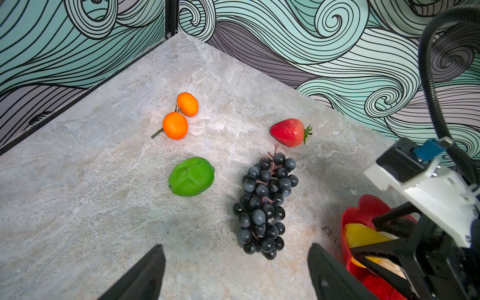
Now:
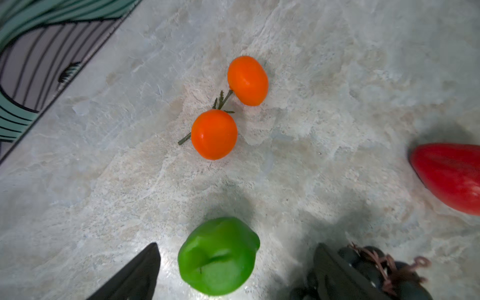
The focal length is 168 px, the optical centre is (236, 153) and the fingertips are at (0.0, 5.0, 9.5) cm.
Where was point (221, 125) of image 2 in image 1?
[179, 118]
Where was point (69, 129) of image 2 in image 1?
[62, 137]
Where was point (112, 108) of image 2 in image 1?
[99, 124]
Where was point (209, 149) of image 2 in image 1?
[175, 129]
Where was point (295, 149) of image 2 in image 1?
[219, 134]
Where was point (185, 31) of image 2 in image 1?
[145, 89]
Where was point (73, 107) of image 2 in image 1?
[65, 125]
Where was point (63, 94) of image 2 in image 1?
[55, 119]
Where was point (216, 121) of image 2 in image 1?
[177, 116]
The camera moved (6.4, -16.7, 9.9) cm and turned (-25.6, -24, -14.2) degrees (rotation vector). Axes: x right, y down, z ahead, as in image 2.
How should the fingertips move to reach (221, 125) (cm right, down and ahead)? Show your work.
In image 1: (179, 118)
Lens distortion: small
With the camera's turn undone = (179, 118) rotated by (25.6, 24, 14.2) degrees = (270, 21)
Parallax in y = 21 - 125 = -104 px
Pixels from centre = 21 - 153 = -132 px
Depth = (focal length * move down - pixels from centre * move ahead) / parallax = (168 * (-16.7) - (-132) * 9.9) / (-104) = (-2805.6 - (-1306.8)) / (-104) = -1498.8 / (-104) = 14.4 cm
Right of the camera ~ -1.3 cm
Down from the camera ~ -2.2 cm
From the fingertips = (right, down, depth) - fingertips = (-1.3, -2.2, 14.4) - (0.0, 5.0, 9.5) = (-1.3, -7.2, 4.9) cm
Is that point where the fingertips would close? no
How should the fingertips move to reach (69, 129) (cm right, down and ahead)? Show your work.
In image 1: (62, 137)
Lens distortion: small
With the camera's turn undone = (62, 137) rotated by (25.6, 24, 14.2) degrees = (167, 36)
Parallax in x = 167 - 69 = 98 px
Pixels from centre = 167 - 236 = -69 px
Depth = (focal length * move right - pixels from centre * move ahead) / parallax = (168 * 6.4 - (-69) * 9.9) / 98 = (1075.2 - (-683.1)) / 98 = 1758.3 / 98 = 17.9 cm
Right of the camera ~ -17.8 cm
Down from the camera ~ -2.4 cm
From the fingertips = (right, down, depth) - fingertips = (-17.8, -2.4, 17.9) - (0.0, 5.0, 9.5) = (-17.8, -7.4, 8.4) cm
Is that point where the fingertips would close? no
